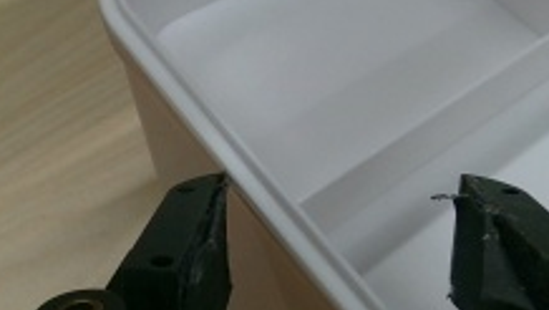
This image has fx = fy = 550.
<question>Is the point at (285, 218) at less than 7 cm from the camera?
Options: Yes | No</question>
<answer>No</answer>
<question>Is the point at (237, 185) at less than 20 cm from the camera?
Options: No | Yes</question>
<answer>Yes</answer>
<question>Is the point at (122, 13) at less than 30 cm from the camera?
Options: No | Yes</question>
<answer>Yes</answer>
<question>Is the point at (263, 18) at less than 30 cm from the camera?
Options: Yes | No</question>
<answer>Yes</answer>
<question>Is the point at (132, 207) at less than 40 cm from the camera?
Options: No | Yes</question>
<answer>Yes</answer>
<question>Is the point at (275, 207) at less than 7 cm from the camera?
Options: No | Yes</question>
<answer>No</answer>
